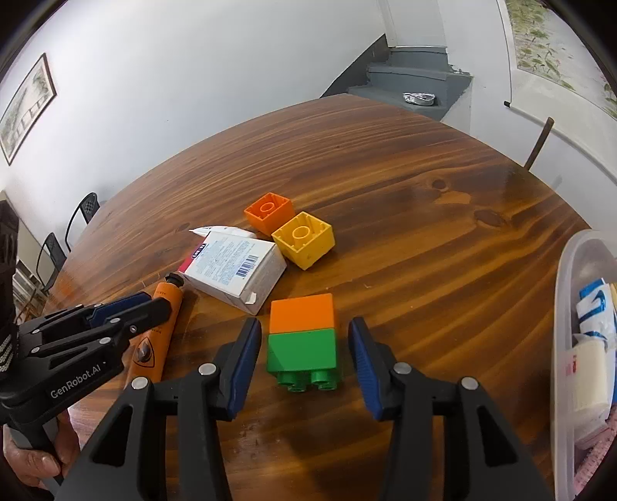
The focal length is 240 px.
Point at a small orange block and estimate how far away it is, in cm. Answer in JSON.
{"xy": [309, 312], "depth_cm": 11.0}
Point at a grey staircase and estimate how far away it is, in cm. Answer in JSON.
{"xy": [403, 72], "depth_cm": 104.5}
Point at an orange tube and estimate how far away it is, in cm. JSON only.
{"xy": [149, 357], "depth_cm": 13.4}
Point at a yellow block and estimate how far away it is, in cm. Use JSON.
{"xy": [305, 237], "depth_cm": 16.1}
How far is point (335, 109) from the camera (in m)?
0.472
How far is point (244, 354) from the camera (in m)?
0.087
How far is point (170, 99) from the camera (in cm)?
124.1
